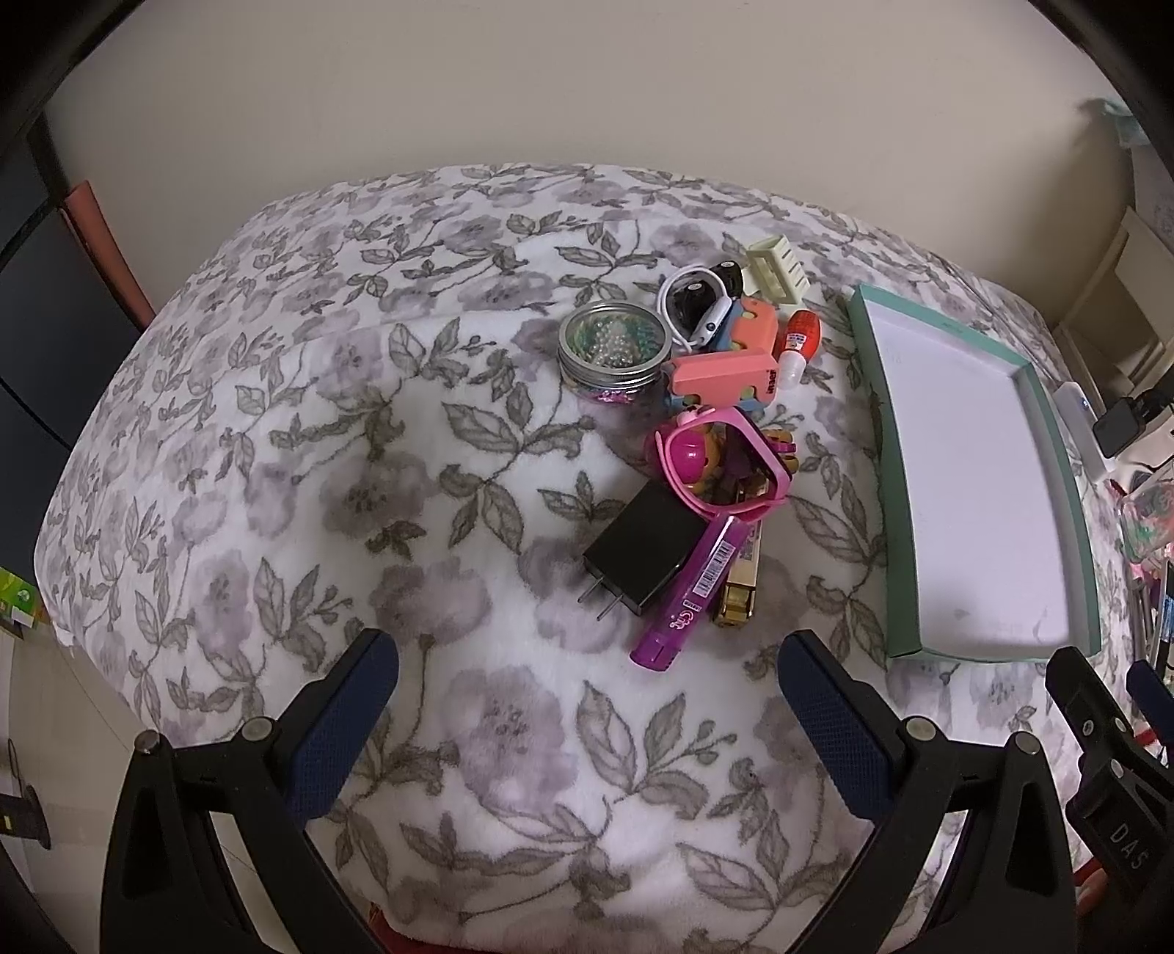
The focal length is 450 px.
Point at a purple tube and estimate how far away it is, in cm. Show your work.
Pixel: (690, 591)
Edges: (647, 668), (734, 516)
Size in the image = sqrt((734 - 647)**2 + (668 - 516)**2) = 175 px
True size ~ 8.0 cm
Depth = focal length * true size / size in the image = 450 * 8.0 / 175 = 20.6 cm
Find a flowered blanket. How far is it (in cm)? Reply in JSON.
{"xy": [344, 435], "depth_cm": 26.9}
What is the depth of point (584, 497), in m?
0.246
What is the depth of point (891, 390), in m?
0.276
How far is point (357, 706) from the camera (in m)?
0.083
